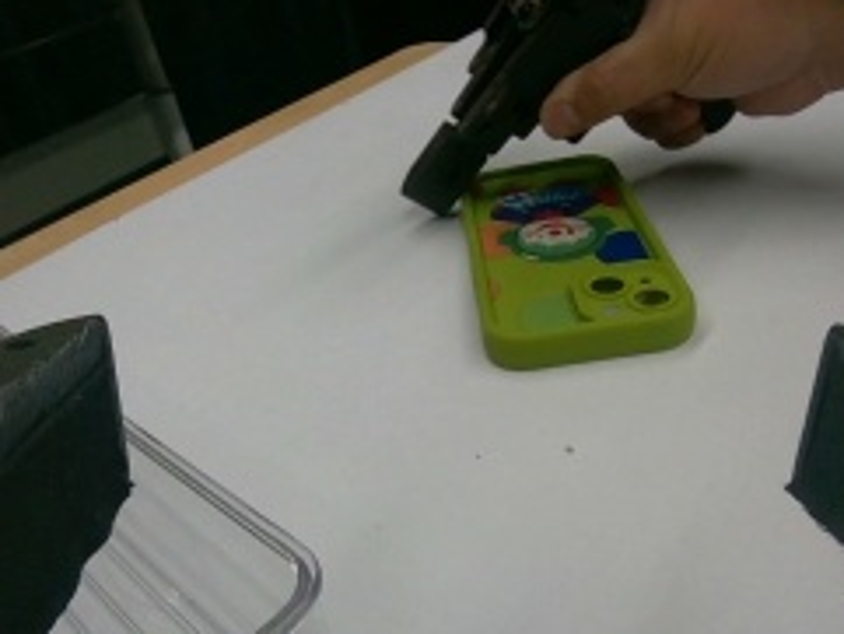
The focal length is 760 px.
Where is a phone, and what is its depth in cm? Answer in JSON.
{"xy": [583, 295], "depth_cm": 27.9}
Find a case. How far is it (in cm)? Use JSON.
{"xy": [180, 628], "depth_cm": 20.6}
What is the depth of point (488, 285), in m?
0.298
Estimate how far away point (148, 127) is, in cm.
183.2
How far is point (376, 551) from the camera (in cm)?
21.7
